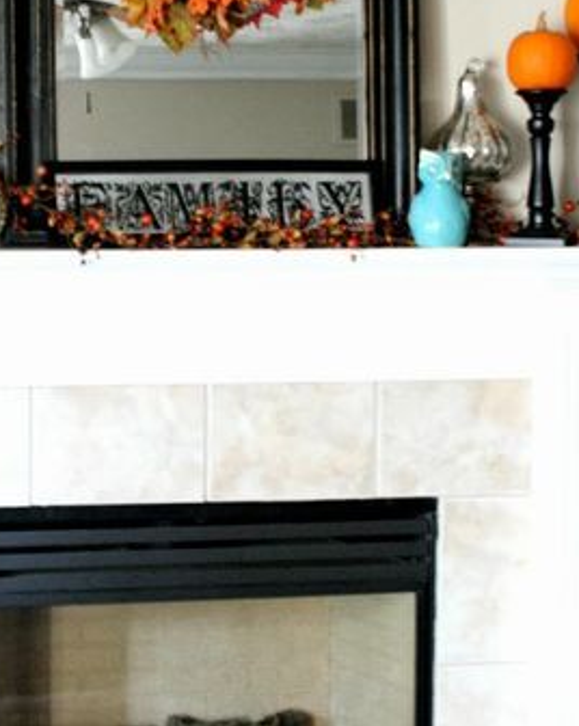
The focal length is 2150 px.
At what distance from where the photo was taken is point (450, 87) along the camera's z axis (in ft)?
13.2

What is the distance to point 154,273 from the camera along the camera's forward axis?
3807mm

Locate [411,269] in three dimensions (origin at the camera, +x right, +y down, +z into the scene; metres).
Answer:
(0.22, -0.17, 3.89)

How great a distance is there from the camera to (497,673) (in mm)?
4125

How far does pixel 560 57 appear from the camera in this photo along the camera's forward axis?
3.95m

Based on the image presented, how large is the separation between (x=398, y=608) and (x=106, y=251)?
0.92 metres

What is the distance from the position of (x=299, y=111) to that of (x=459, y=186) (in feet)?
1.06

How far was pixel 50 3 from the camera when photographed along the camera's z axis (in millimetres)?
3818

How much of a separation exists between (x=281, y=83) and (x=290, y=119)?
0.07m

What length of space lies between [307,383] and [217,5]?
721 mm

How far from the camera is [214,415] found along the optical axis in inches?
156

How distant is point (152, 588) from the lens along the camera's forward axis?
13.1 feet

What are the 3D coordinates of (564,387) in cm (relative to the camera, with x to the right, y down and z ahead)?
(52, 5, 405)

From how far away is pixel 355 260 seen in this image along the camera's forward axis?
385 cm

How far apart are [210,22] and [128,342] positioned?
59 cm

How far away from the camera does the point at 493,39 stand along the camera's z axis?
4.05m

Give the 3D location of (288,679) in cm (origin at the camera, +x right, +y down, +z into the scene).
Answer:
(0, 61, 417)

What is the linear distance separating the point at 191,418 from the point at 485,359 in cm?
57
